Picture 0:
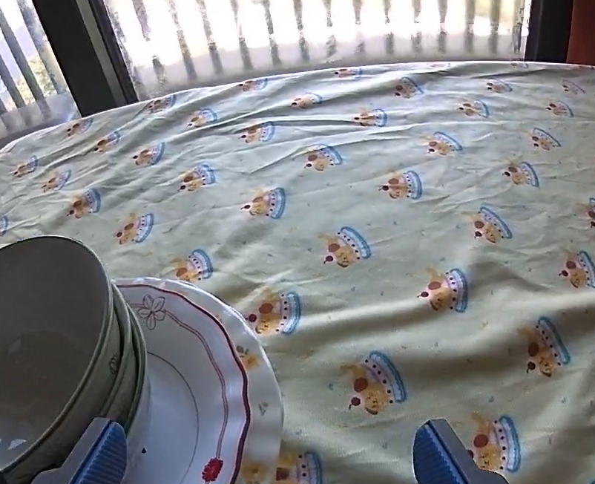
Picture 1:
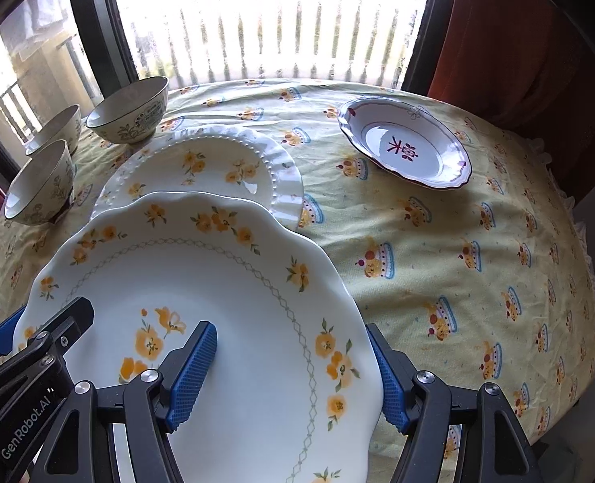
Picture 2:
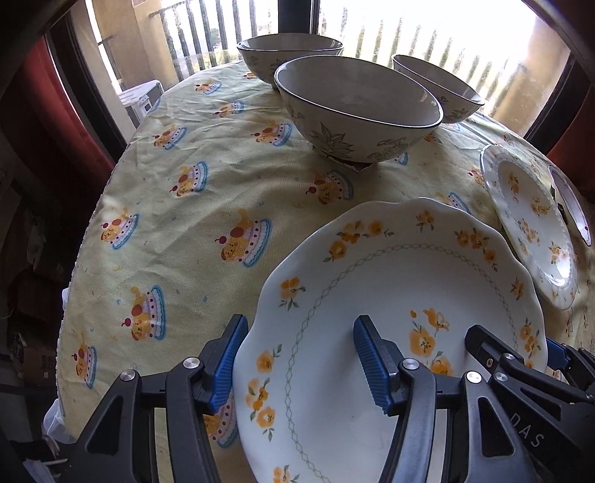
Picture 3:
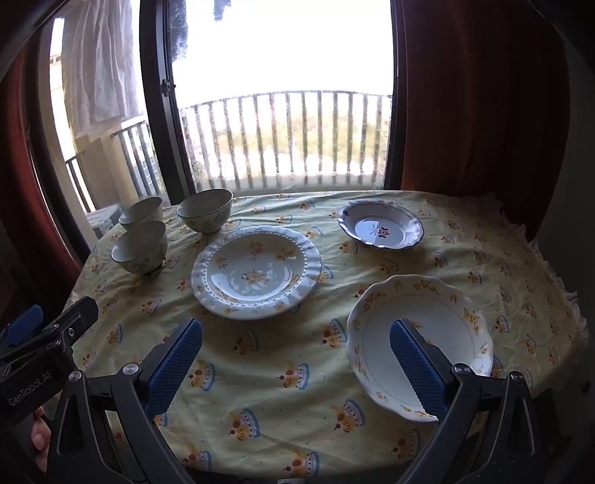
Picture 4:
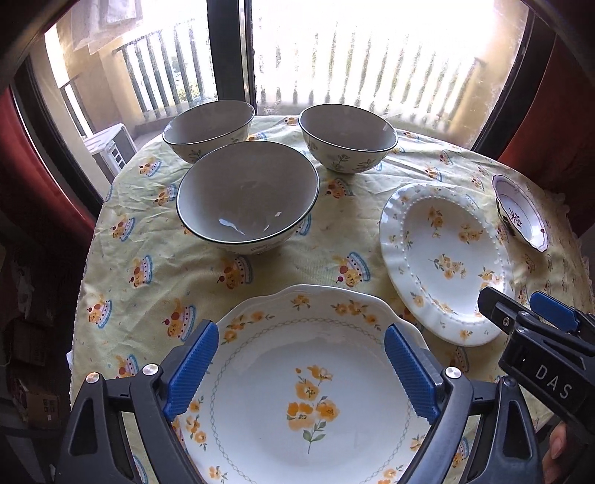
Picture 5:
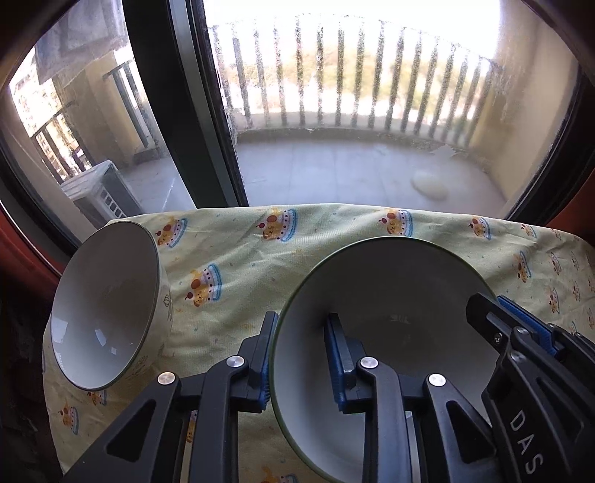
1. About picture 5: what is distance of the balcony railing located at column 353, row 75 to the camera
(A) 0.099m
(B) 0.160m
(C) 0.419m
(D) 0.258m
(D) 0.258m
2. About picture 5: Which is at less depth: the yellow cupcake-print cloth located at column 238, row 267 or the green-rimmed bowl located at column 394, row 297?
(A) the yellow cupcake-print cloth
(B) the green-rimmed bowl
(B) the green-rimmed bowl
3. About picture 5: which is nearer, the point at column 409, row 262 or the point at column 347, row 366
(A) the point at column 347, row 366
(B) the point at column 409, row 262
(A) the point at column 347, row 366
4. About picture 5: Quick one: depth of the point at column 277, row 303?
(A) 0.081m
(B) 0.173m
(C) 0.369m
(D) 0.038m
(B) 0.173m
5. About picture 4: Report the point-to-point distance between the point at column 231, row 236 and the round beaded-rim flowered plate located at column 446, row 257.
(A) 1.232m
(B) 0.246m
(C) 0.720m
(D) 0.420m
(B) 0.246m
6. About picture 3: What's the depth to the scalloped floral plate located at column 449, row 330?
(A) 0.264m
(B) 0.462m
(A) 0.264m
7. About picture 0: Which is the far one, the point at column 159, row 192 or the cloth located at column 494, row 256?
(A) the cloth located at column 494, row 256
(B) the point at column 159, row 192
(B) the point at column 159, row 192
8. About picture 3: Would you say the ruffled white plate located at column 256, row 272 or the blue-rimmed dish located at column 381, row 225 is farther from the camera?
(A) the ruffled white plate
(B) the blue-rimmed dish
(B) the blue-rimmed dish
